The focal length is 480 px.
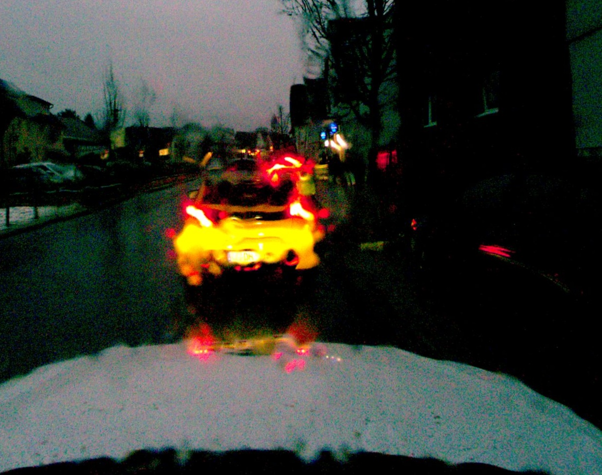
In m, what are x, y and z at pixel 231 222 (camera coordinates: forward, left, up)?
(5.75, 0.87, 0.17)

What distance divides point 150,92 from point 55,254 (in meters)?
23.2

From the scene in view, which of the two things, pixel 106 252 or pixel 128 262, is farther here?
pixel 106 252

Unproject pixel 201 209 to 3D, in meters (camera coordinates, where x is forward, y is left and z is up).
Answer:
(5.86, 1.27, 0.33)

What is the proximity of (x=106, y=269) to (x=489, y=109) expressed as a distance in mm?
10036

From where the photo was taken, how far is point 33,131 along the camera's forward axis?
1782 inches

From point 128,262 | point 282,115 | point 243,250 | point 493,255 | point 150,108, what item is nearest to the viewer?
point 493,255

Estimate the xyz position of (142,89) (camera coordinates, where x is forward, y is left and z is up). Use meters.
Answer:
(28.40, 10.17, 9.19)

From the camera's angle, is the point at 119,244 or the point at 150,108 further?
the point at 150,108

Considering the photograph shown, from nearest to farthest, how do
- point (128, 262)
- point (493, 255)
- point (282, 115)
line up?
point (493, 255) < point (128, 262) < point (282, 115)

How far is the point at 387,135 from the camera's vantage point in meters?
23.5

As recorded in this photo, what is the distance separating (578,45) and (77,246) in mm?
9814

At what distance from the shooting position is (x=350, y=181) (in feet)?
76.0

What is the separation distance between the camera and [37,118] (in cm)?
4563

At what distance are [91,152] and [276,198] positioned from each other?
73.0m

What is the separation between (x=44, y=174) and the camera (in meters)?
18.0

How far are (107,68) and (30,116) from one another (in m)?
28.7

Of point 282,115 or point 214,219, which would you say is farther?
point 282,115

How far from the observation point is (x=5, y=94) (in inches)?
1758

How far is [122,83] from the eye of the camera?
2239cm

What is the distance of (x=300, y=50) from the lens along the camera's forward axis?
9.68m

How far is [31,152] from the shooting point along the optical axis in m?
44.7

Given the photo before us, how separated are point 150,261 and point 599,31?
8.16 meters
